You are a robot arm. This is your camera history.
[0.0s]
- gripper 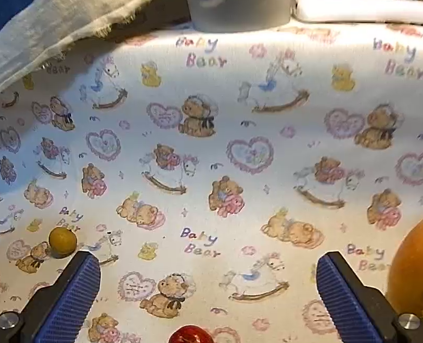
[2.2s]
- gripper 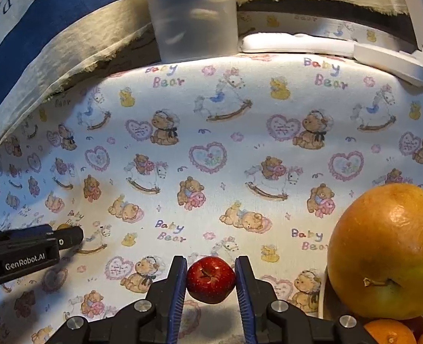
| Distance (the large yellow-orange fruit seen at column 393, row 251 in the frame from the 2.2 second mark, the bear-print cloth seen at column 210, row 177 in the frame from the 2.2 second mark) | 6.9 inches |
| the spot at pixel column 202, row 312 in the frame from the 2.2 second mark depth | 5.4 inches |
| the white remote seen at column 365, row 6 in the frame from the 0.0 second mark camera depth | 7.9 inches |
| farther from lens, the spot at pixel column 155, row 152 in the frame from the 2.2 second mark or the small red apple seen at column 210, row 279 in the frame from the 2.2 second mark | the spot at pixel column 155, row 152 in the frame from the 2.2 second mark |
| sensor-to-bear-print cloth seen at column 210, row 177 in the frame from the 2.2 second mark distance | 8.8 inches |
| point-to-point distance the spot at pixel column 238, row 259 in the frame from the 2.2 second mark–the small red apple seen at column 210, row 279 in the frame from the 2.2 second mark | 0.7 inches |
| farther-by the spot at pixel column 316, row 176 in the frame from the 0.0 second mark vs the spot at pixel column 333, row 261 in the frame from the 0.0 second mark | 5.2 inches |
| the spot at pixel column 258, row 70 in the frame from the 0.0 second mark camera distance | 7.8 inches |
